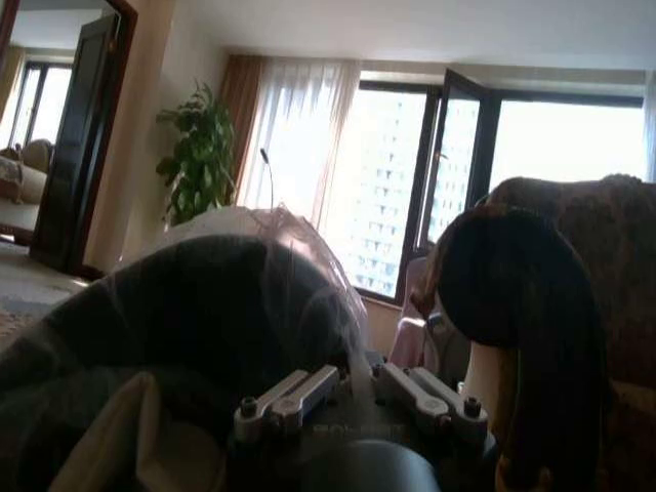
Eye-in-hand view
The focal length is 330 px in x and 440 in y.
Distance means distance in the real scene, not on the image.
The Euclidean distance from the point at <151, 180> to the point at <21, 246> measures 2.0 m.
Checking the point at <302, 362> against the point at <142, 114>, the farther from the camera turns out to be the point at <142, 114>.
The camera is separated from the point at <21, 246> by 3.9 m.
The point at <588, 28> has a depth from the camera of 2.4 m.
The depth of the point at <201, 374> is 0.2 m.
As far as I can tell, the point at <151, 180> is 3.3 m from the camera.
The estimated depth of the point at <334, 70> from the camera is 3.7 m.
